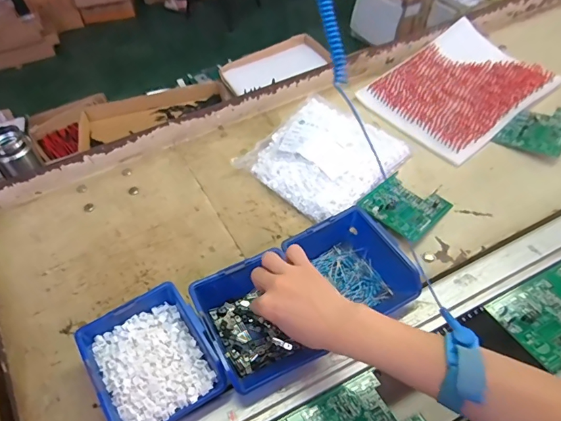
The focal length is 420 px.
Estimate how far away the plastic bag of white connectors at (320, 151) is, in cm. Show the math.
Endpoints: (232, 165), (409, 150)
True span ≈ 27.1 cm
Apparent span = sqrt((409 - 232)^2 + (165 - 150)^2) = 178 px
Distance from the camera = focal length * true span / apparent span = 420 * 27.1 / 178 = 63.9 cm
